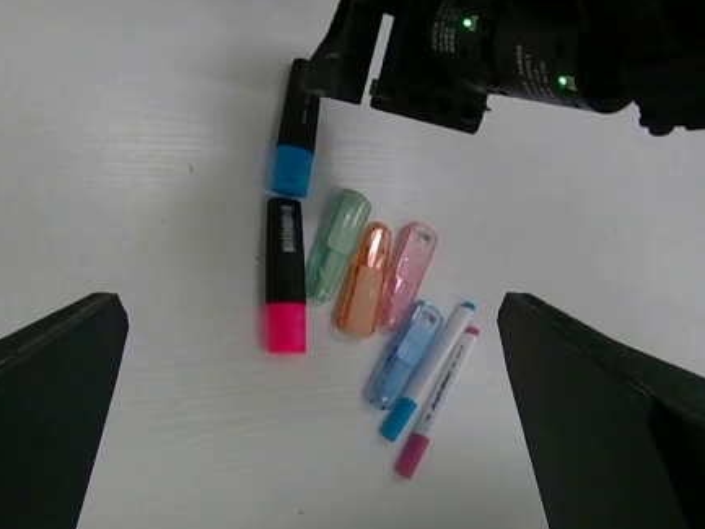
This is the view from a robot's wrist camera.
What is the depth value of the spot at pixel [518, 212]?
About 54.0 cm
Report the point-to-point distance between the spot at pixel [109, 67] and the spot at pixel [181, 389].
About 21.0 cm
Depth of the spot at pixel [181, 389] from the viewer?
About 38.7 cm
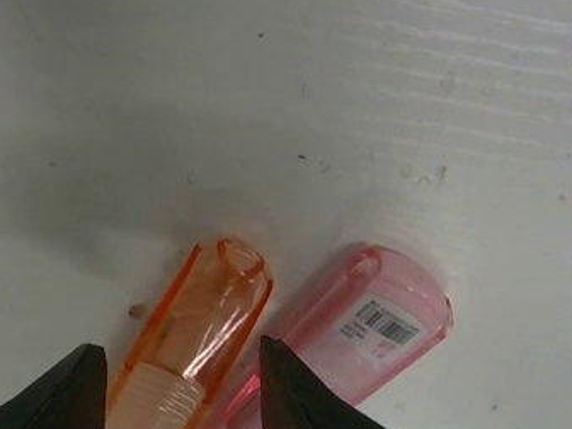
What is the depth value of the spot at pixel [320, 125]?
About 13.9 cm
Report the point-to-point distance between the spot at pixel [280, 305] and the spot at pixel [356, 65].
About 5.9 cm
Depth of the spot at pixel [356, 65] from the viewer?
About 13.3 cm
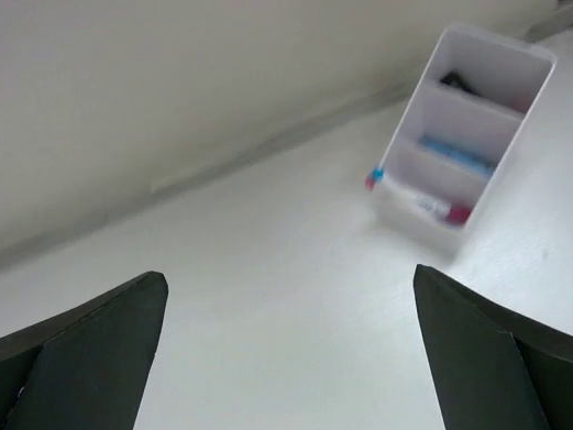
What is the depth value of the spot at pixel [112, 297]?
About 11.5 cm
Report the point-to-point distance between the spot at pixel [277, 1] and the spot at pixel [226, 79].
About 9.7 cm
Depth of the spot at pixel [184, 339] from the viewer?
About 47.0 cm
